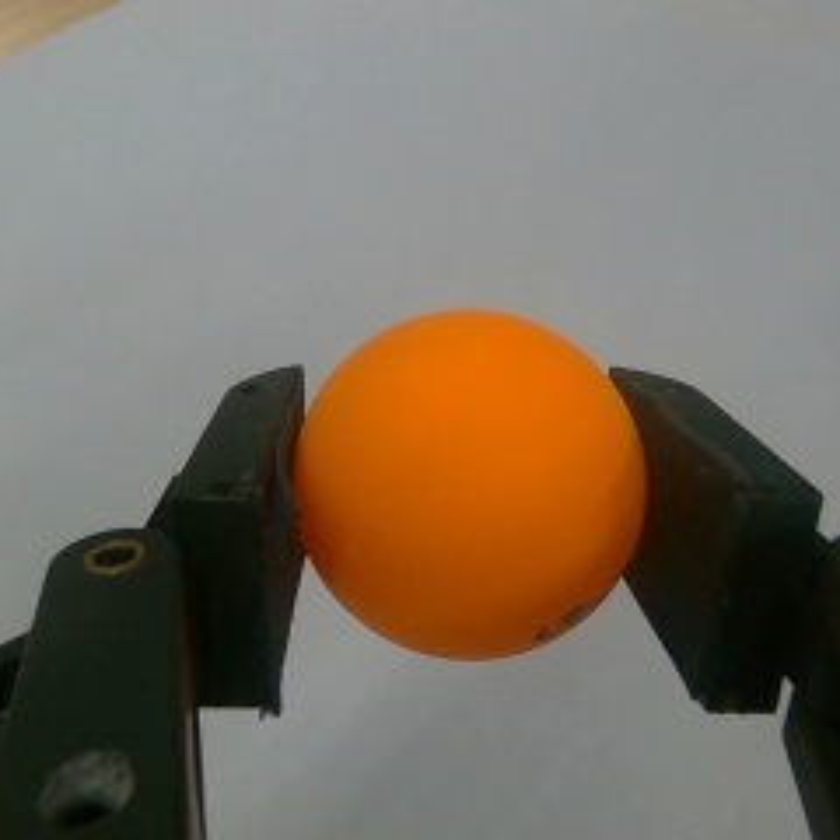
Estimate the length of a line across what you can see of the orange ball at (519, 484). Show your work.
True size ≈ 4.1 cm
Edge pixels: (295, 484), (645, 484)
Apparent size = 645 - 295 = 350 px
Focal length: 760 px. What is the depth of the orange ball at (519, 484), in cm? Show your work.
Distance = focal length · true size / apparent size = 760 · 4.1 / 350 = 8.9 cm
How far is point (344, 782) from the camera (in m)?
0.182
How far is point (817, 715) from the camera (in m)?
0.073
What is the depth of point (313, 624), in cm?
19.8
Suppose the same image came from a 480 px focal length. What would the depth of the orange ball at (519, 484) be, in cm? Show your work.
Distance = focal length · true size / apparent size = 480 · 4.1 / 350 = 5.6 cm
